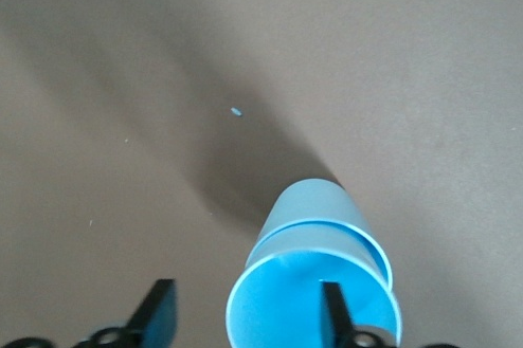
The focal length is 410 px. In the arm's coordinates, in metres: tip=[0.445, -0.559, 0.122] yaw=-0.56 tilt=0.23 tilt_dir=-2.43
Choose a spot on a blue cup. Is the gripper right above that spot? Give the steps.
Blue cup: pixel (316, 240)
Going straight down, the gripper lands at: (254, 281)
Error right in the image ≈ 0.028 m
Error up in the image ≈ 0.027 m
Image right, in the arm's axes = (cos(yaw), sin(yaw)) = (cos(-0.56), sin(-0.56)) = (0.847, -0.531)
Image up, in the arm's axes = (-sin(yaw), cos(yaw)) = (0.531, 0.847)
Move = error right × image right + error up × image up = 0.028 × (0.847, -0.531) + 0.027 × (0.531, 0.847) = (0.038, 0.008) m
New position = tip + move = (0.445, -0.559) + (0.038, 0.008) = (0.483, -0.551) m
Distance to move = √(0.038² + 0.008²) = 0.039 m
Lined up (within 0.02 m)? 0.039 ≥ 0.02, so no
